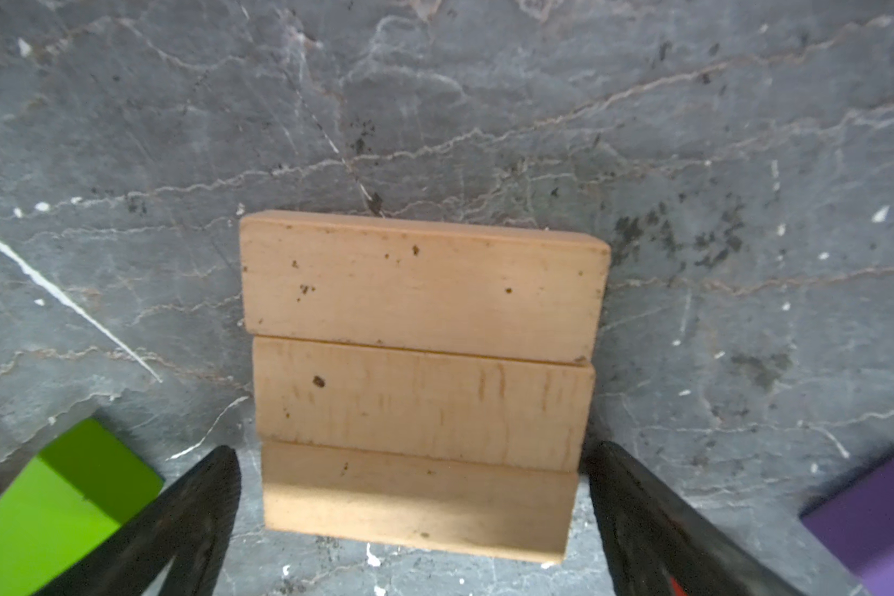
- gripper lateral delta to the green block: 8.7 centimetres to the left
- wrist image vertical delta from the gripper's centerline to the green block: 0.4 centimetres down
